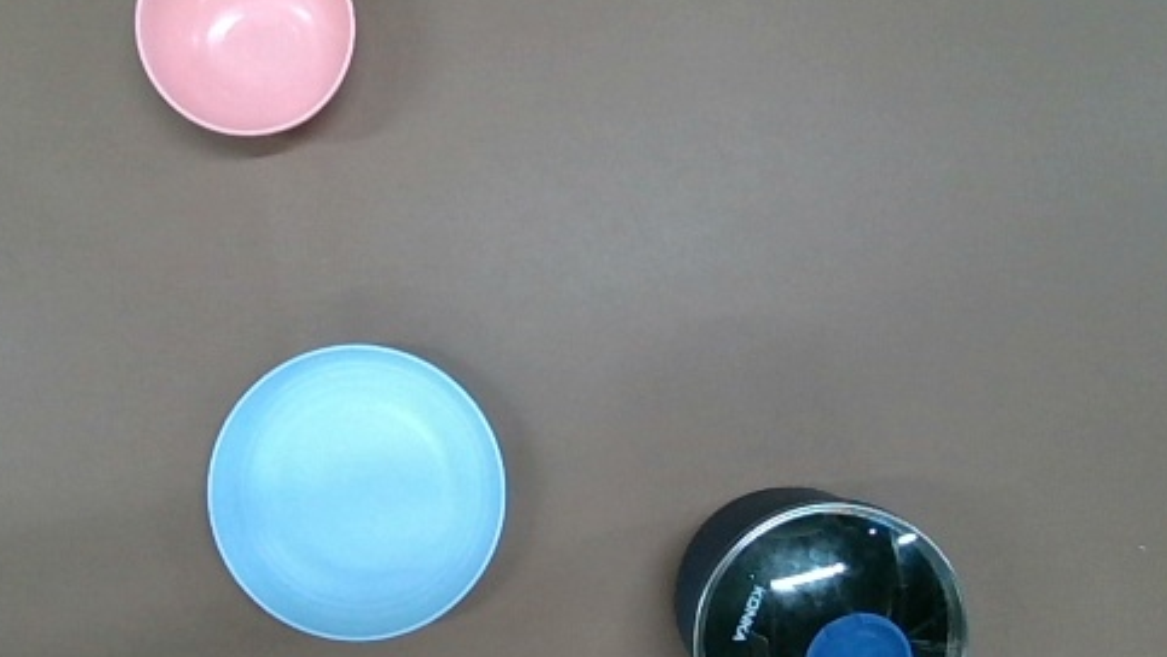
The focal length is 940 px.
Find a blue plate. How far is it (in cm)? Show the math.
Pixel: (356, 491)
Opposite edges: (252, 387), (462, 597)
Size in pixels = √((462 − 252)² + (597 − 387)²) = 297 px
Real size ≈ 20.1 cm
Distance from the camera = focal length × real size ÷ size in pixels = 940 × 20.1 ÷ 297 = 63.6 cm
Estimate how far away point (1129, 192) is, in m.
0.649
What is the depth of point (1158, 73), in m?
0.643
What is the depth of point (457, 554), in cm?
64.9
